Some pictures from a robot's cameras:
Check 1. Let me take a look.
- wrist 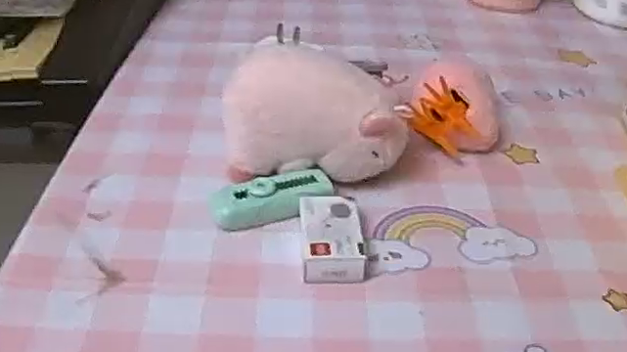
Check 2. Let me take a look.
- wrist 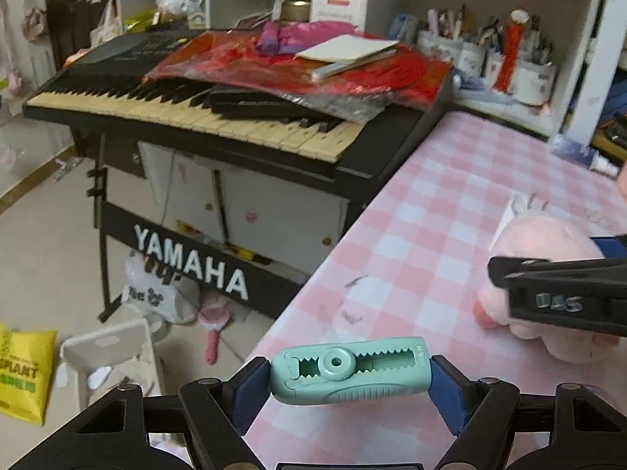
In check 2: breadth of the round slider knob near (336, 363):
1.4 cm
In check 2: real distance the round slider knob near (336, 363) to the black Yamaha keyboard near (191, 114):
45.6 cm
